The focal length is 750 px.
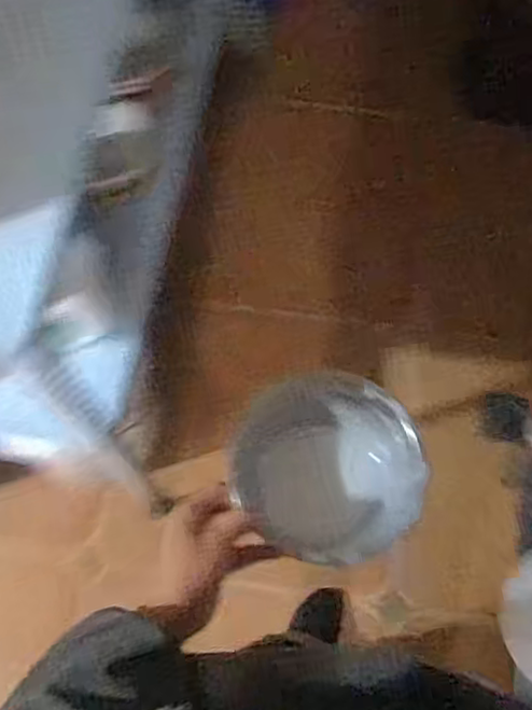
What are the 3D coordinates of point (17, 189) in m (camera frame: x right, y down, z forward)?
(-0.384, -0.256, 1.191)

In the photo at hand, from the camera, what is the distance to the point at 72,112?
1.207 metres

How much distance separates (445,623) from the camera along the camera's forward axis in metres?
1.545

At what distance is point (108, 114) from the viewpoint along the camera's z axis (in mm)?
1215

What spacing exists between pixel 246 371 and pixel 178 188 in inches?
18.95

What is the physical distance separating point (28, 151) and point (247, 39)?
1.847ft

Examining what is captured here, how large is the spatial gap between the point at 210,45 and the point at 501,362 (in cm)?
86.7

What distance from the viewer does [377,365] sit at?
5.615ft

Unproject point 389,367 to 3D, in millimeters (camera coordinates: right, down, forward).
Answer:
(280, 30, 1693)

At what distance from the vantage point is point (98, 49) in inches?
47.02

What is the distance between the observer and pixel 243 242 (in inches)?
65.21

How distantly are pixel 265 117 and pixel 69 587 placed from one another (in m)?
1.062

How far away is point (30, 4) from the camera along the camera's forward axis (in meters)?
1.141

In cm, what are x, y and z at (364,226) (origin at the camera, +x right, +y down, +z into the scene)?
(21.6, -27.9, 164.6)

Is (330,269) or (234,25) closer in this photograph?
(234,25)

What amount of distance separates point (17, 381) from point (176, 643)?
811 millimetres

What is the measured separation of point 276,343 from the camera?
1696mm

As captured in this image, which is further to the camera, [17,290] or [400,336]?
[400,336]

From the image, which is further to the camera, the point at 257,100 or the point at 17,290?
the point at 257,100

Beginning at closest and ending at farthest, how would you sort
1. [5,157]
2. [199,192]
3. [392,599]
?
[5,157]
[392,599]
[199,192]

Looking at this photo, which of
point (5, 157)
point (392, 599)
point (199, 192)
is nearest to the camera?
point (5, 157)

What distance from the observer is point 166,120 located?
129.1 centimetres

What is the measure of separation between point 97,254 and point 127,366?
0.187 meters
